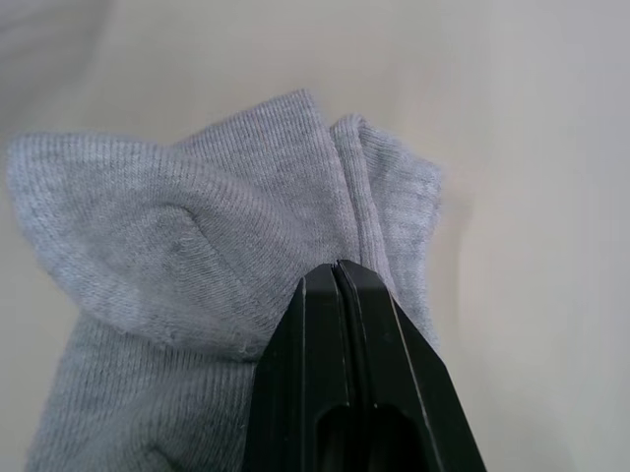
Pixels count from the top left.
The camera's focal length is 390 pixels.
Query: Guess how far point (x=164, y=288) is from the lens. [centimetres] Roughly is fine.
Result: 9 cm
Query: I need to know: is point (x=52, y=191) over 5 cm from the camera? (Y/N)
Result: Y
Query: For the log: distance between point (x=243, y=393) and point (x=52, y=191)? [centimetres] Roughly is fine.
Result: 6 cm
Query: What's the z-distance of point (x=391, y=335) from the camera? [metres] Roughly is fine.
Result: 0.07 m
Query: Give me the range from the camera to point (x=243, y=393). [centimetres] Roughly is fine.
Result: 8 cm
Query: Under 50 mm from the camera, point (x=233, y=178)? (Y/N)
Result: N
